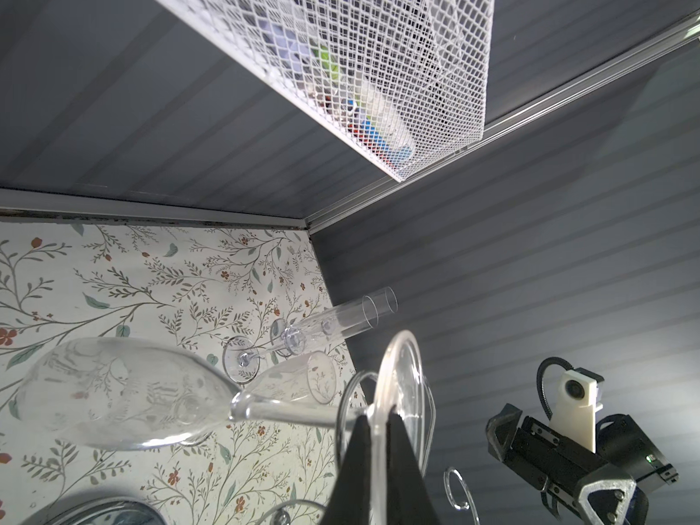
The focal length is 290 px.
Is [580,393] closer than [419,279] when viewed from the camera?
Yes

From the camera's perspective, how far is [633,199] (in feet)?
1.88

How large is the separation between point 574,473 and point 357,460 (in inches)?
15.64

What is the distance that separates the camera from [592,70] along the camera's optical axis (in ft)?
1.88

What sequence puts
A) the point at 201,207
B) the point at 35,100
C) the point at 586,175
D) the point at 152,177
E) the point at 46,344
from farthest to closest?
the point at 586,175, the point at 201,207, the point at 152,177, the point at 46,344, the point at 35,100

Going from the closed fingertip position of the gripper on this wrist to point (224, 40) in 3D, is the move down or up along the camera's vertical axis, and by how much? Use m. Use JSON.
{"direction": "up", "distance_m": 0.126}

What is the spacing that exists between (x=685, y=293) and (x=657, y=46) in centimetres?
47.3

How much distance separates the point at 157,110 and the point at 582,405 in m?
0.56

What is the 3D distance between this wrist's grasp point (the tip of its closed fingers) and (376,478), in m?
0.02

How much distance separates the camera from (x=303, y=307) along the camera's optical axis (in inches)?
27.37

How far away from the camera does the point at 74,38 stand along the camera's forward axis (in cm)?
23.3

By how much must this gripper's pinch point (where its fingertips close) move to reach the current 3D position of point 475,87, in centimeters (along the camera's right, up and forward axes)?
(9.1, 18.0, 12.9)

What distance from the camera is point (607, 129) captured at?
0.58 meters

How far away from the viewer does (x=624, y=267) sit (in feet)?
1.92

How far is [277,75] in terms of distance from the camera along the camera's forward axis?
0.14 meters

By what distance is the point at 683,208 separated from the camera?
538 mm

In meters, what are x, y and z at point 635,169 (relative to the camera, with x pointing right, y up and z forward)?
(0.607, 0.185, 0.568)

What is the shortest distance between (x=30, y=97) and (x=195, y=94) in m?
0.12

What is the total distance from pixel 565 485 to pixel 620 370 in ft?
1.49

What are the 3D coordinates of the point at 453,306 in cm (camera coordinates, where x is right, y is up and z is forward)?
(27.4, -10.8, 74.5)

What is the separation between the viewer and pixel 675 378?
560 millimetres

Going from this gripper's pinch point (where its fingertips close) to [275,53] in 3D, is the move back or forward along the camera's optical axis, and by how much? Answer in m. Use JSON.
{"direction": "forward", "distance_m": 0.048}

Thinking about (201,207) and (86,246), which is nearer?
(86,246)

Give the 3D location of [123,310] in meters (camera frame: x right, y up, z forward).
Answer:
(-0.274, -0.055, 0.387)

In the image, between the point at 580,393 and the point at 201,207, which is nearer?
the point at 580,393

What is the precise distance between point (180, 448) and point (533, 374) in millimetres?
719

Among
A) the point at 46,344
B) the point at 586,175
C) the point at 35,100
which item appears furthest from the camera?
the point at 586,175
